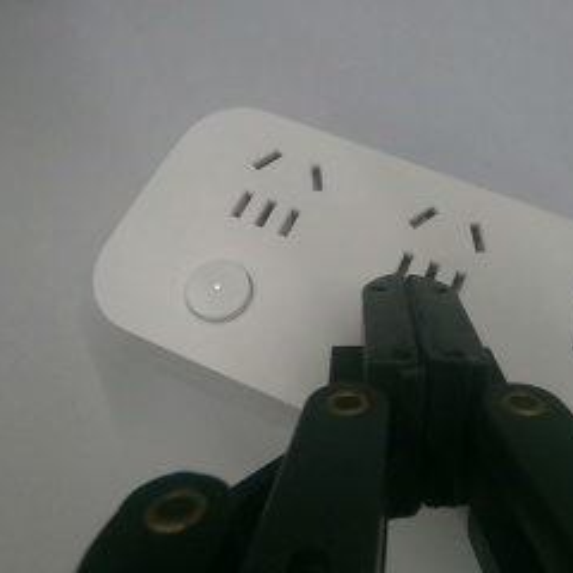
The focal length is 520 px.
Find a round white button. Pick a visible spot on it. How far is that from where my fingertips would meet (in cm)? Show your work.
Where the fingertips would meet: at (388, 316), depth ≈ 11.2 cm
Round white button: at (220, 285), depth ≈ 11.8 cm
Forward = object depth − fingertip depth = 11.8 − 11.2 = 0.6 cm
Right of the fingertips ≈ -3.8 cm
Down from the fingertips ≈ -0.7 cm
Straight-line distance = √(forward² + right² + down²) = √(0.6² + (-3.8)² + (-0.7)²) = 3.9 cm
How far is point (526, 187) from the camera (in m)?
0.17
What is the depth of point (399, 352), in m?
0.08
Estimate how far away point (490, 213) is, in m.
0.13
